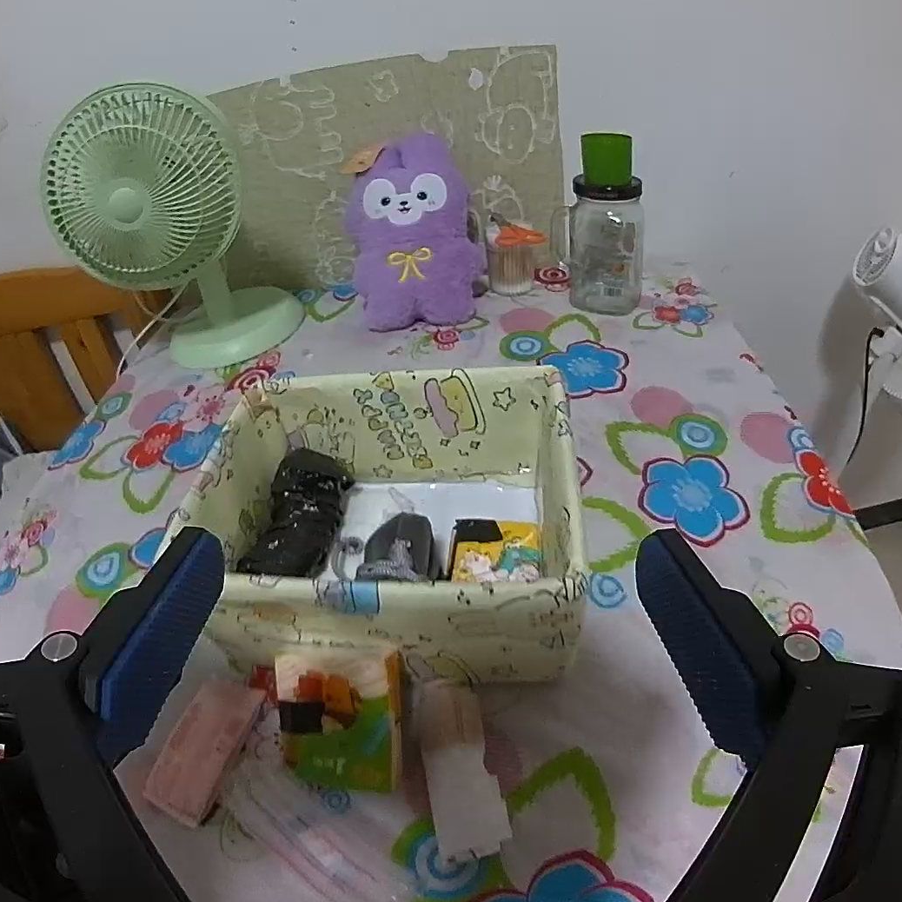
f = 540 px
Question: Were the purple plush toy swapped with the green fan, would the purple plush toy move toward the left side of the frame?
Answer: Yes.

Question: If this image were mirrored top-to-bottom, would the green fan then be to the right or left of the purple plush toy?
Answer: Left.

